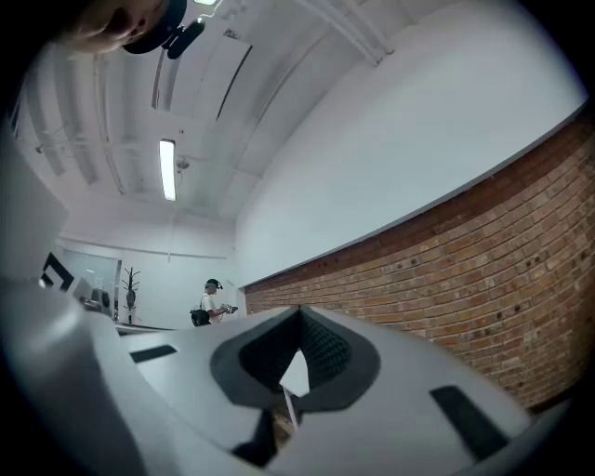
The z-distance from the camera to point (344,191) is 94.6 cm.
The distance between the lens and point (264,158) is 208.5 cm.
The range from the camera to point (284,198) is 163.7 cm.
